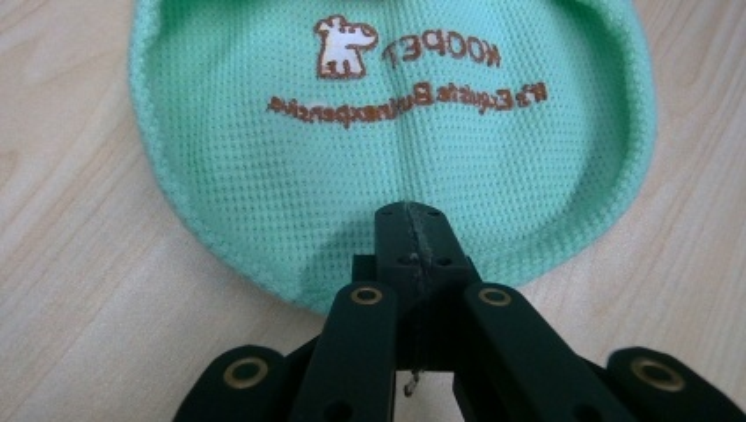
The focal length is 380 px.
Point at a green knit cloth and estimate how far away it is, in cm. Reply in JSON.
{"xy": [328, 109], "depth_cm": 10.1}
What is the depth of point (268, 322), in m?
0.102
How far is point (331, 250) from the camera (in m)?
0.094
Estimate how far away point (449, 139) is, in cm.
10.1
